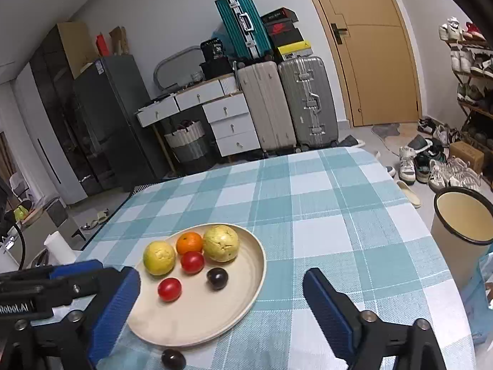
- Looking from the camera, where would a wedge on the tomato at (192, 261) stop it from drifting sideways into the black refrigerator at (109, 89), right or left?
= left
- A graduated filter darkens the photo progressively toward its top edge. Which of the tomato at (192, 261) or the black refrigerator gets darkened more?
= the black refrigerator
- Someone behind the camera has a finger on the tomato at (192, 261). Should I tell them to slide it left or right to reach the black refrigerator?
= left
